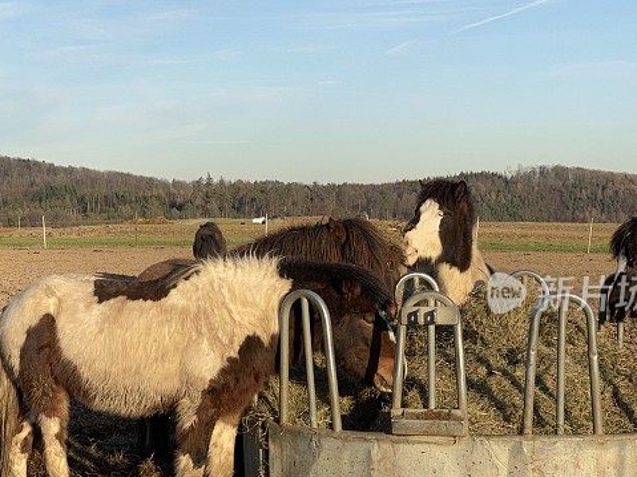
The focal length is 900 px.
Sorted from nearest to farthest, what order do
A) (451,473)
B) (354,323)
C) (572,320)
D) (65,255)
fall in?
(451,473) < (354,323) < (572,320) < (65,255)

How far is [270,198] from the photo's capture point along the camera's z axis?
77.9 meters

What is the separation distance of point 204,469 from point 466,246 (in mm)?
3169

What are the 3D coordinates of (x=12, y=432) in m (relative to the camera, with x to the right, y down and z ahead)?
(-1.94, 1.23, 5.54)

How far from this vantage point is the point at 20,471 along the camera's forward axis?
5.46 m

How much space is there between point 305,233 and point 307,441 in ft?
7.34

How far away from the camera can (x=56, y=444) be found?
17.8ft

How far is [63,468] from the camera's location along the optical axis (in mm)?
5391

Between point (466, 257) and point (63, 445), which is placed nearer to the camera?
point (63, 445)

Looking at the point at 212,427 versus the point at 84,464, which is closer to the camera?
the point at 212,427

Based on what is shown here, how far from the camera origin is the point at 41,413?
5413 mm

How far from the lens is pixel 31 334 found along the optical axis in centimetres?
542

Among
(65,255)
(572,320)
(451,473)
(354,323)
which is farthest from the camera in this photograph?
(65,255)

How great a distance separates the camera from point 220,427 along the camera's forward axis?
5.24 meters

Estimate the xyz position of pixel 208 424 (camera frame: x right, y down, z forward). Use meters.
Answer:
(-0.65, 1.10, 5.22)

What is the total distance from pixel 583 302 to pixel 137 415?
2697 millimetres

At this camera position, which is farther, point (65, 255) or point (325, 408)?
point (65, 255)

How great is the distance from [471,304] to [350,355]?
1484 mm

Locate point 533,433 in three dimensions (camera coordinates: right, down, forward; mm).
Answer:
(1209, 1102, 5120)

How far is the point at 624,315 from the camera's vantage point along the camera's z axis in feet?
23.1

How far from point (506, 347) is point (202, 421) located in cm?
237

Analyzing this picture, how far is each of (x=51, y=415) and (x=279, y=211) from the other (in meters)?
67.0

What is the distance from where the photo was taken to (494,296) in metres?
6.87
